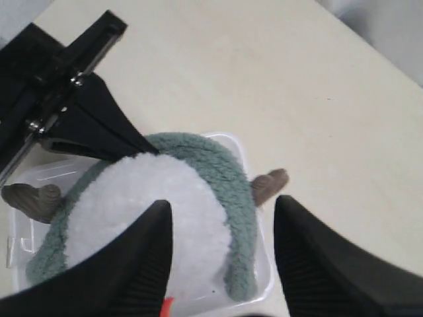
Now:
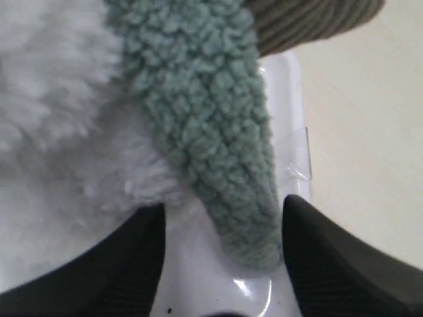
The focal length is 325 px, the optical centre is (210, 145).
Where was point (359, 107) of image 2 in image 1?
[278, 157]
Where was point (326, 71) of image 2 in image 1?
[258, 138]
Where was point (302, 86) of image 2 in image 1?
[248, 150]
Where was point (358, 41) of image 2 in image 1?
[270, 115]
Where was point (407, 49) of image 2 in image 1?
[295, 116]
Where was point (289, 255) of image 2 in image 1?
on the gripper
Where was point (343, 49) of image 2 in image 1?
[264, 121]
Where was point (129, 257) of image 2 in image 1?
on the gripper
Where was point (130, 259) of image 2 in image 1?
on the gripper
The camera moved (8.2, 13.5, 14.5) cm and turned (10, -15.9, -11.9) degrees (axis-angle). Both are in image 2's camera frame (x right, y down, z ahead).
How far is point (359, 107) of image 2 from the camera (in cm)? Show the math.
Same point in image 1: (278, 157)
Lens distortion: small
Without the rotation = (278, 157) rotated by (-10, 15.9, 11.9) degrees = (373, 245)
Shift in y = 245 - 107 = 138 px
Pixels from centre = 245 - 145 = 100 px
Depth = (focal length * move down - pixels from centre * move ahead) / shift = (325 * 13.5 - 100 * 14.5) / 138 = (4387.5 - 1450) / 138 = 2937.5 / 138 = 21.3 cm
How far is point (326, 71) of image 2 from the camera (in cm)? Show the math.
Same point in image 1: (258, 138)
Lens distortion: small
Without the rotation = (258, 138) rotated by (-10, 15.9, 11.9) degrees = (352, 218)
Shift in y = 218 - 71 = 147 px
Pixels from centre = 218 - 145 = 73 px
Depth = (focal length * move down - pixels from centre * move ahead) / shift = (325 * 13.5 - 73 * 14.5) / 147 = (4387.5 - 1058.5) / 147 = 3329 / 147 = 22.6 cm
